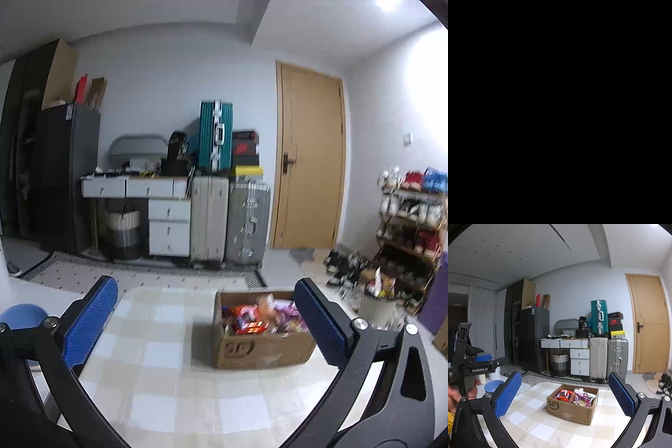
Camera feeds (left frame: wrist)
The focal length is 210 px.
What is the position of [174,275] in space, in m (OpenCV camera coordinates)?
(-0.416, 0.438, 1.727)

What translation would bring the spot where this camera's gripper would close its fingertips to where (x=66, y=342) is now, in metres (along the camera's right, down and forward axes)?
(-0.042, 0.012, -0.081)

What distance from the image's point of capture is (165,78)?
197.6cm

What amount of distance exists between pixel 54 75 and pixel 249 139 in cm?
243.6

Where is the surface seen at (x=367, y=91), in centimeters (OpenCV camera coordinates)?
(193.6, -169.5, 190.2)

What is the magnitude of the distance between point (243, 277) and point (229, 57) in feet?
8.162

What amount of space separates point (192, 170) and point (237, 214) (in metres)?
0.574

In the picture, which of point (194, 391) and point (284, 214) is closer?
point (194, 391)

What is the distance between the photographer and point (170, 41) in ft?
6.051

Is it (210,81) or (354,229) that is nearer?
(210,81)

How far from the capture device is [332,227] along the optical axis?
108.88 inches

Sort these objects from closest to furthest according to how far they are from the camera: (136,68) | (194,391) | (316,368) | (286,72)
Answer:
(194,391)
(316,368)
(136,68)
(286,72)

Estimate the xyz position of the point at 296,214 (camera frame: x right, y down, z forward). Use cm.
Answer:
(93.4, -11.3, 262.2)

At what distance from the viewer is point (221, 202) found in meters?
1.831

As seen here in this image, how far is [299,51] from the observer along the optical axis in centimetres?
200.9

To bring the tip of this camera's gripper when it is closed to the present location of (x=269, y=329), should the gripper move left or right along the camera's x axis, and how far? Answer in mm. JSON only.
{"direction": "right", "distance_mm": 118}

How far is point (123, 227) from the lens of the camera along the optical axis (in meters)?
1.800

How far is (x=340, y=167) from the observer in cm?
257.4

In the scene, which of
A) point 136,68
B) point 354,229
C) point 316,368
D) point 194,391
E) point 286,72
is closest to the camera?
point 194,391

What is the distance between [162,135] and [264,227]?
4.807ft

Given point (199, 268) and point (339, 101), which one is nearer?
point (199, 268)

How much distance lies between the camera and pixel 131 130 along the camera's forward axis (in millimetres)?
2069

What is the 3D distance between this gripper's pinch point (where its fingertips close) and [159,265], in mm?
1868

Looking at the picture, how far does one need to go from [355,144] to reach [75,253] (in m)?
3.704

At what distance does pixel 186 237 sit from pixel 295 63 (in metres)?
2.642

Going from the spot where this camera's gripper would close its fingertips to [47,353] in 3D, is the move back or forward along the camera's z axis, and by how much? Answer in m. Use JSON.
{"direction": "back", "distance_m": 0.091}

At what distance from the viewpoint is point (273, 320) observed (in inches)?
17.78
